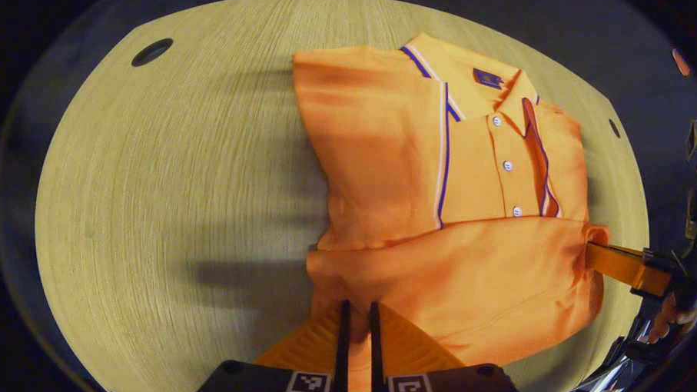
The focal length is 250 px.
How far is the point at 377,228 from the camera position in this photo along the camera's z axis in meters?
0.16

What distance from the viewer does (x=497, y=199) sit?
18.4 cm

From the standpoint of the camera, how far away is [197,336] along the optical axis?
133mm

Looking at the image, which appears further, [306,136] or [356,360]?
[306,136]

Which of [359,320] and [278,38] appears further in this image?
[278,38]

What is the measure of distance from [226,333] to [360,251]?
0.408 feet

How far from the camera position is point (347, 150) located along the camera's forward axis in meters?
0.17

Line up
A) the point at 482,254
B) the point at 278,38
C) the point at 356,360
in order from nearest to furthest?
1. the point at 356,360
2. the point at 482,254
3. the point at 278,38

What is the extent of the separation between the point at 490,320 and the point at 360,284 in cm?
12.1

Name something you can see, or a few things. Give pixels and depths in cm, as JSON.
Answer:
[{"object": "orange polo shirt", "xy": [424, 172], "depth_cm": 17.3}, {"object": "wooden table", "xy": [163, 196], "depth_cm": 15.7}]

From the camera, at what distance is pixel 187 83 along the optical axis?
0.601 ft

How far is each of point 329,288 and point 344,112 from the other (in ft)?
0.48

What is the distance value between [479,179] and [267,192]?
0.17 meters

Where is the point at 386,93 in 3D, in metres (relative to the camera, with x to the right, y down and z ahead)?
(0.031, -0.100, 0.192)

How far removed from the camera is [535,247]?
17.4 centimetres

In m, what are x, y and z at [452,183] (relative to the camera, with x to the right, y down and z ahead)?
(0.080, -0.012, 0.178)

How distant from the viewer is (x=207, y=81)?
0.19 m

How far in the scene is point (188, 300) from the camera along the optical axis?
0.14m
